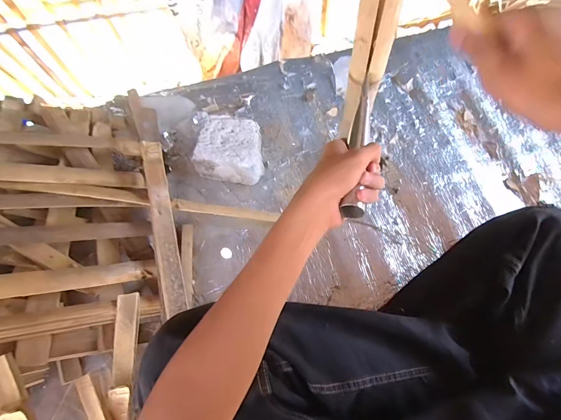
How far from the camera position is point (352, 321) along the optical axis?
1.378ft

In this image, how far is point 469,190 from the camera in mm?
633

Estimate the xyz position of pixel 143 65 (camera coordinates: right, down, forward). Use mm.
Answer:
(-623, -662, 1511)

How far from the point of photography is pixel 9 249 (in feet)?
1.768

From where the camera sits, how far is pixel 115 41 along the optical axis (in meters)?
1.412

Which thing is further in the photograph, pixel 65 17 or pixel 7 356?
pixel 65 17

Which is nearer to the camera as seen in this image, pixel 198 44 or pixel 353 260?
pixel 353 260

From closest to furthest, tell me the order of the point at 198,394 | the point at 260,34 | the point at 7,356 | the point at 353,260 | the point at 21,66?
1. the point at 198,394
2. the point at 7,356
3. the point at 353,260
4. the point at 260,34
5. the point at 21,66

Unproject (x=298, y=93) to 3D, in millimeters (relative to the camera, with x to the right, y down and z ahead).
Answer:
(45, -285, 781)

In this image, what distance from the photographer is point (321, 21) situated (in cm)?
143.2

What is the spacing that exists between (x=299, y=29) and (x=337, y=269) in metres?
1.051

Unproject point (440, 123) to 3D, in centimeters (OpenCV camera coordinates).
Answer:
(36.7, -19.9, 71.4)

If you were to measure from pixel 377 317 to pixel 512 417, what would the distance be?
16.6cm

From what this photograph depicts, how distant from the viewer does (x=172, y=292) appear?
0.541m

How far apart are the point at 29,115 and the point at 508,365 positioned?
89.2 centimetres

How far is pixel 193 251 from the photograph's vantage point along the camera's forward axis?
0.626 m

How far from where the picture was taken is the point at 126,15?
1327mm

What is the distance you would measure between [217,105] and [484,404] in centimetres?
75.0

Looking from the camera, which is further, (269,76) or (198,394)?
(269,76)

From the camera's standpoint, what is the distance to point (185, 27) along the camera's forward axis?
1.217 metres

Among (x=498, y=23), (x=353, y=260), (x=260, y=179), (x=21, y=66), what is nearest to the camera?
(x=498, y=23)

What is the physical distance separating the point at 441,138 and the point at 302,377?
0.581 meters

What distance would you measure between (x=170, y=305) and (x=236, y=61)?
1113 mm
